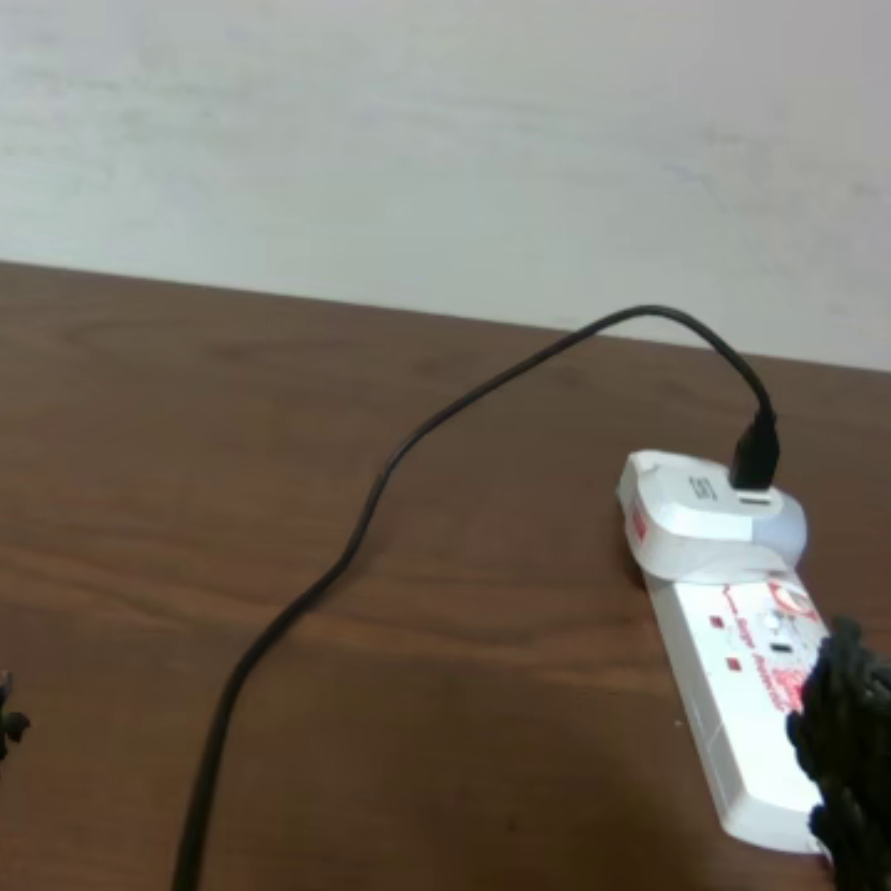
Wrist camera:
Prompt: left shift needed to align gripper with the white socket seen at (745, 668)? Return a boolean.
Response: False

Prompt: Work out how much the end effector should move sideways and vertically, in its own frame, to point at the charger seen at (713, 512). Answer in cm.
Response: Right 13.6 centimeters / down 9.2 centimeters.

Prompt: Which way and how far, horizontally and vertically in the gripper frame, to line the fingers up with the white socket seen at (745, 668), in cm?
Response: Right 13.5 centimeters / down 12.9 centimeters.

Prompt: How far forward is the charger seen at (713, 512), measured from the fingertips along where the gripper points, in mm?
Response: 215 millimeters.

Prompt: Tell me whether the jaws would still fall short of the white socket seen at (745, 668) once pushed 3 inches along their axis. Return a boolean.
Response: True

